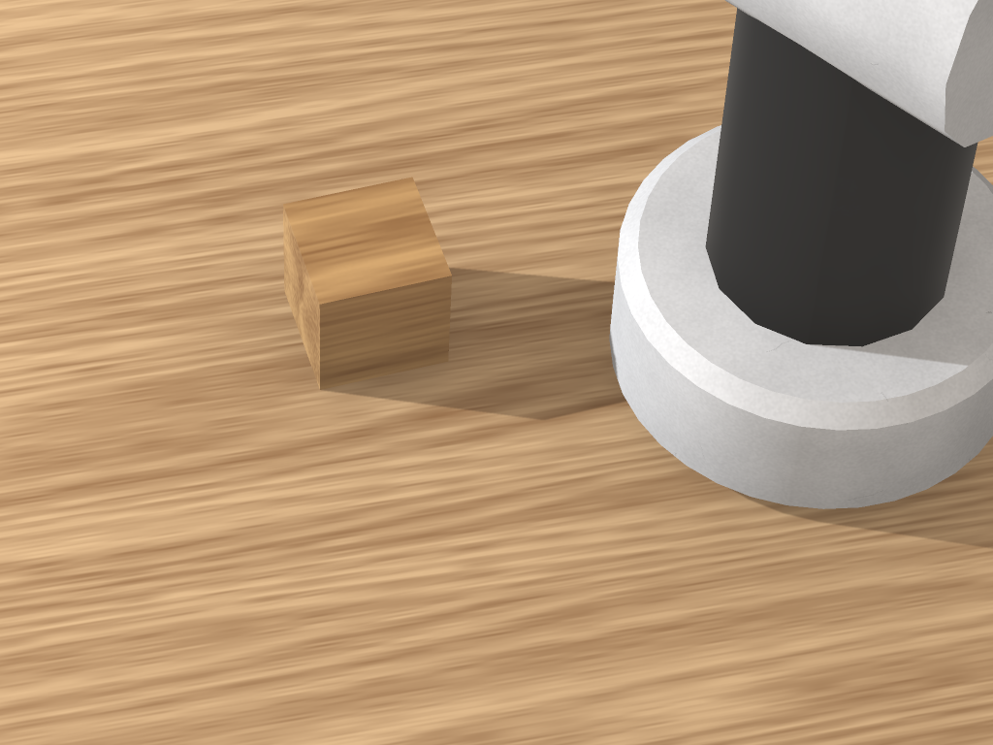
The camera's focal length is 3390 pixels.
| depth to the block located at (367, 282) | 71.1 cm |
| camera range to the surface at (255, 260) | 75.1 cm |
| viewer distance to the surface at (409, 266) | 71.4 cm |
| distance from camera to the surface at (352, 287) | 71.0 cm |
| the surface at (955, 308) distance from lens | 70.4 cm |
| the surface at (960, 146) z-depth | 66.2 cm |
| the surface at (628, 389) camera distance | 72.2 cm |
